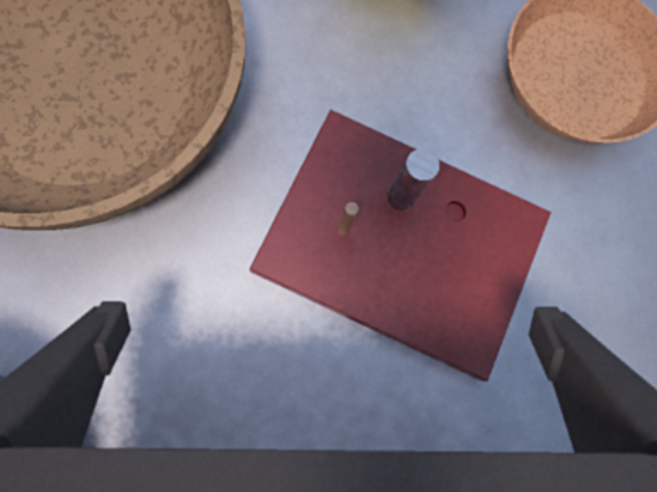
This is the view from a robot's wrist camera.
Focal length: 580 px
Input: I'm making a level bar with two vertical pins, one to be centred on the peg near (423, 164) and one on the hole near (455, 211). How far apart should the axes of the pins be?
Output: Around 2.2 cm.
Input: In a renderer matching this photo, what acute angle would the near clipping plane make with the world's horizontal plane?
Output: Around 13°.
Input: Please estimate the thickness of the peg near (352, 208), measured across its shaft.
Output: Around 0.4 cm.
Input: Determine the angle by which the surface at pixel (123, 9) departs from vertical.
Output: Around 90°.
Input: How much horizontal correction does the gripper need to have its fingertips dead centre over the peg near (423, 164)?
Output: Around 6.1 cm.
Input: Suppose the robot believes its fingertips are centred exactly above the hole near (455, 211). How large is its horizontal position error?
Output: Around 7.1 cm.
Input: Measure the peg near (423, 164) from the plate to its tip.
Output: Around 3.7 cm.
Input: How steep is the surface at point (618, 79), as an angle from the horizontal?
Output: Around 0°.
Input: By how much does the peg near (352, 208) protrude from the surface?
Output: Around 3.0 cm.
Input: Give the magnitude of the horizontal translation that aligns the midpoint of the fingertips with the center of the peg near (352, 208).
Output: Around 4.0 cm.
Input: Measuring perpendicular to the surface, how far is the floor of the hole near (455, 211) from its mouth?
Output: Around 0.4 cm.
